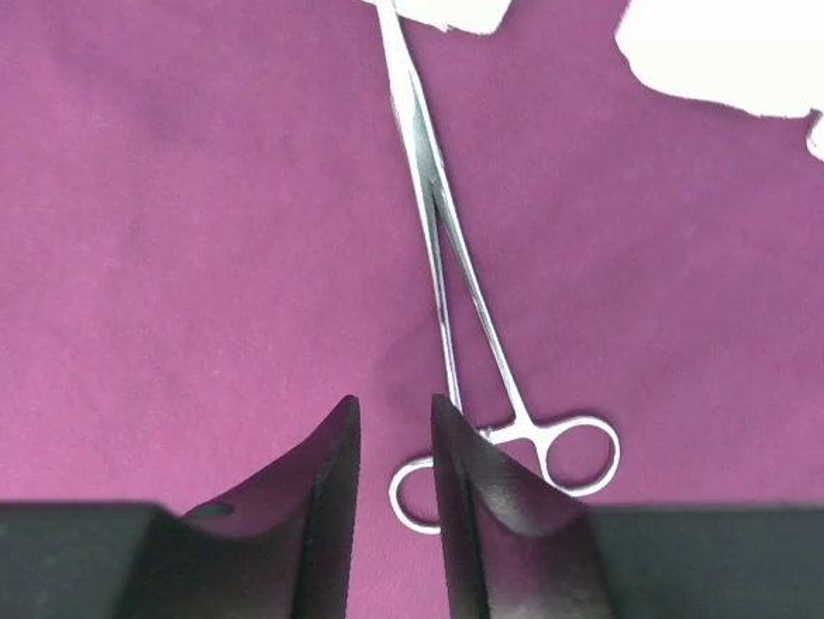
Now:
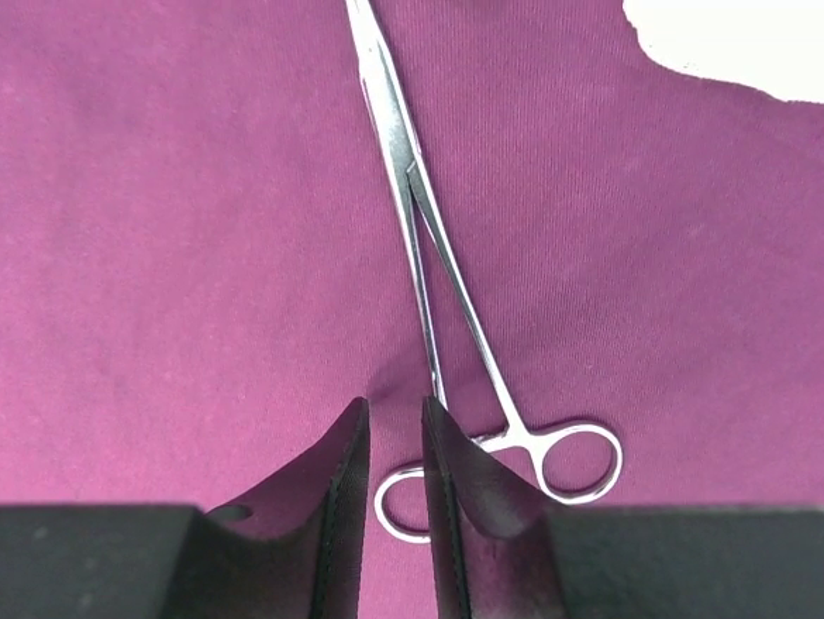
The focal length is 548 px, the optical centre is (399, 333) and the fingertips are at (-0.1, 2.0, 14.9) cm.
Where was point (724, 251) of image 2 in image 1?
[715, 250]
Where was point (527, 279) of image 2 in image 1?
[539, 278]
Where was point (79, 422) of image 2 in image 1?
[133, 417]
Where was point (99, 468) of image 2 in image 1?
[148, 463]
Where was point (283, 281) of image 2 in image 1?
[324, 283]
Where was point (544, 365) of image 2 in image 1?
[551, 360]
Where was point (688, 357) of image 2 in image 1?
[687, 349]
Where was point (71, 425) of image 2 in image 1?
[125, 420]
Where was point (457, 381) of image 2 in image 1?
[470, 377]
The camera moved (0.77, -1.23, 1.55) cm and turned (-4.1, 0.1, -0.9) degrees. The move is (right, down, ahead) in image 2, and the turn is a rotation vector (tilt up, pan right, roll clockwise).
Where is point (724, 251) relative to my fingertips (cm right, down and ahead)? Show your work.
Match in image 1: (715, 250)
Lens distortion: small
With the camera's turn undone = (715, 250) rotated by (4.1, -0.1, 0.9) degrees = (719, 215)
Disparity in y = 215 - 251 = -36 px
Pixels from centre = 215 - 333 = -118 px
Depth = (focal length × move down - pixels from centre × move ahead) / disparity = (548 × (-1.23) - (-118) × 1.55) / (-36) = (-674.04 - (-182.9)) / (-36) = -491.14 / (-36) = 13.6 cm
Right of the camera = (x - centre x) × depth / focal length = (724 - 399) × 13.6 / 548 = 8.1 cm
Down from the camera = (y - centre y) × depth / focal length = (251 - 333) × 13.6 / 548 = -2.0 cm
From the fingertips = (right, down, depth) - fingertips = (8.1, -2.0, 13.6) - (-0.1, 2.0, 14.9) = (8.2, -4.0, -1.3) cm
Between the fingers? no
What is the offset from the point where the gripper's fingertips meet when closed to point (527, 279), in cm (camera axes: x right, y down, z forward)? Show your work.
Match in image 1: (539, 278)
Lens distortion: small
With the camera's turn undone = (539, 278) rotated by (4.1, -0.1, 0.9) degrees = (540, 240)
Disparity in y = 240 - 279 = -39 px
Pixels from centre = 240 - 333 = -93 px
Depth = (focal length × move down - pixels from centre × move ahead) / disparity = (548 × (-1.23) - (-93) × 1.55) / (-39) = (-674.04 - (-144.15)) / (-39) = -529.89 / (-39) = 13.6 cm
Right of the camera = (x - centre x) × depth / focal length = (527 - 399) × 13.6 / 548 = 3.2 cm
Down from the camera = (y - centre y) × depth / focal length = (279 - 333) × 13.6 / 548 = -1.3 cm
From the fingertips = (right, down, depth) - fingertips = (3.2, -1.3, 13.6) - (-0.1, 2.0, 14.9) = (3.3, -3.3, -1.3) cm
Between the fingers? no
